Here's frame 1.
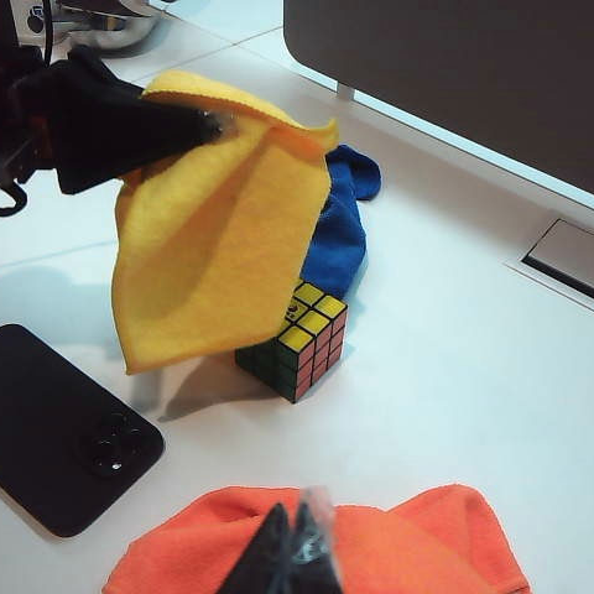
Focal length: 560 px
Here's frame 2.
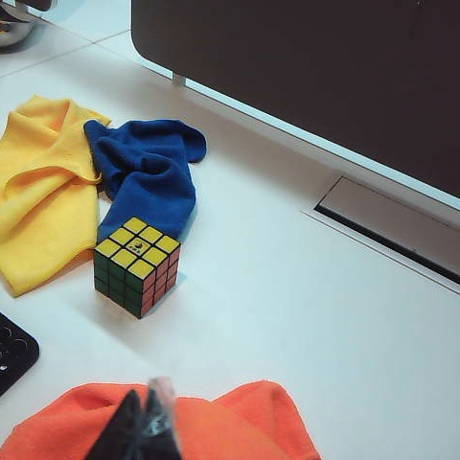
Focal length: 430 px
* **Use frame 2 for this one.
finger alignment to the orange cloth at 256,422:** Right by 5.8 cm; down by 20.6 cm.
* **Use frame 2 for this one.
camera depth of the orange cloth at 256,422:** 32.0 cm.
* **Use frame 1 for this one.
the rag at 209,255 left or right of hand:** Left.
